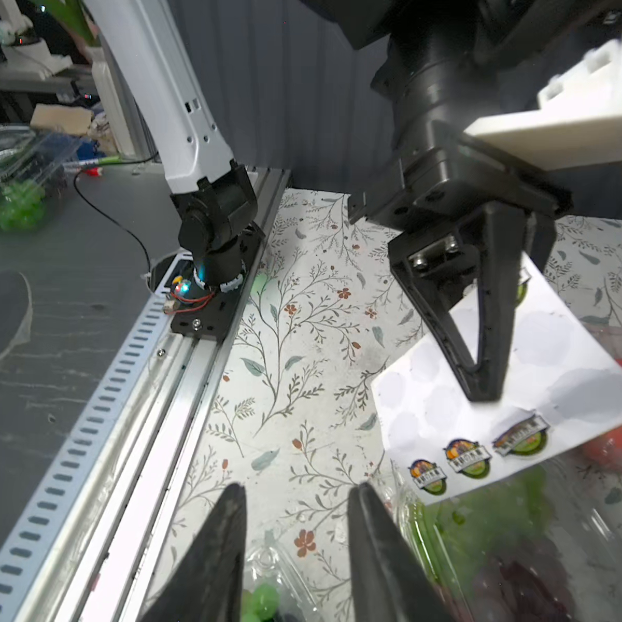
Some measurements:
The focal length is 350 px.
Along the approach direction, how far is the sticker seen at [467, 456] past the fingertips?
4.9 cm ahead.
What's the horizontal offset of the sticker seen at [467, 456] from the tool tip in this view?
It comes to 7.3 cm right.
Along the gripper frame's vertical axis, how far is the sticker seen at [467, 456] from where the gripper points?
Shift 3.8 cm down.
